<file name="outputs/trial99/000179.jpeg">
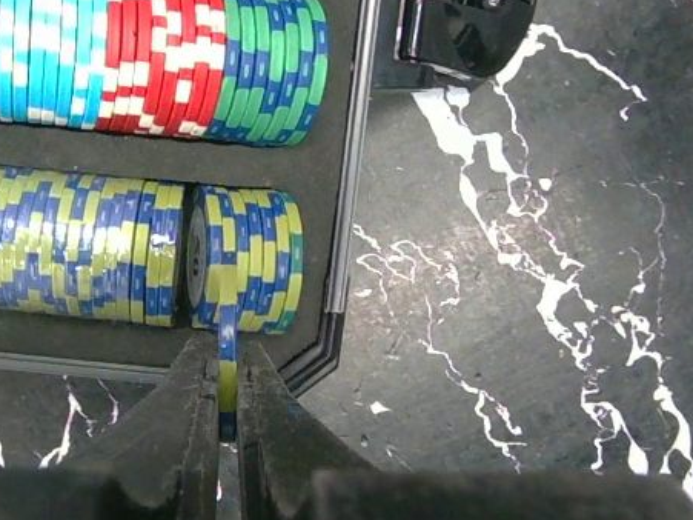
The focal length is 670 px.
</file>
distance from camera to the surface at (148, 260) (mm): 160
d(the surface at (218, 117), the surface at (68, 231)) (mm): 47
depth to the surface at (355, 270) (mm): 238
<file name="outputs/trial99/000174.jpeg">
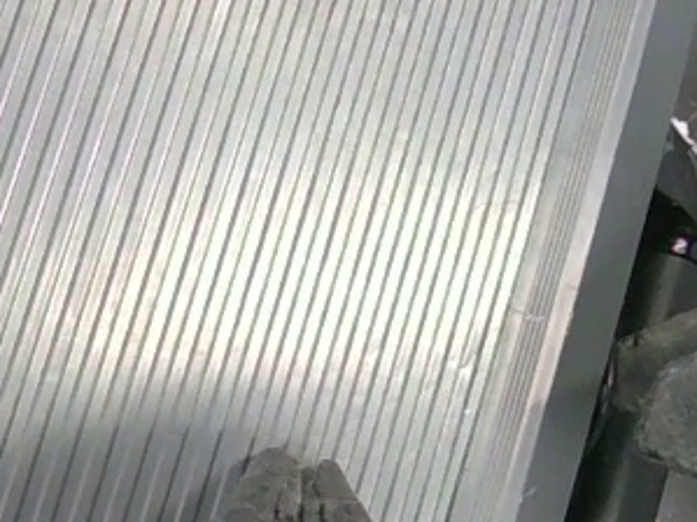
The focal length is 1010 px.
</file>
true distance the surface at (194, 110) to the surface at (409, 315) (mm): 44
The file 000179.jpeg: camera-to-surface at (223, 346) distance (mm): 129
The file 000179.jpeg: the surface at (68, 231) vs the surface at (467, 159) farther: surface at (467, 159)
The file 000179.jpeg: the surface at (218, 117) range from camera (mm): 165
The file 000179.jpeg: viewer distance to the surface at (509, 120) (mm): 240
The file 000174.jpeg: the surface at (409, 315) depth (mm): 153
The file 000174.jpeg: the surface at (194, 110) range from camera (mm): 152
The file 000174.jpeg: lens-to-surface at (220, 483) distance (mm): 144
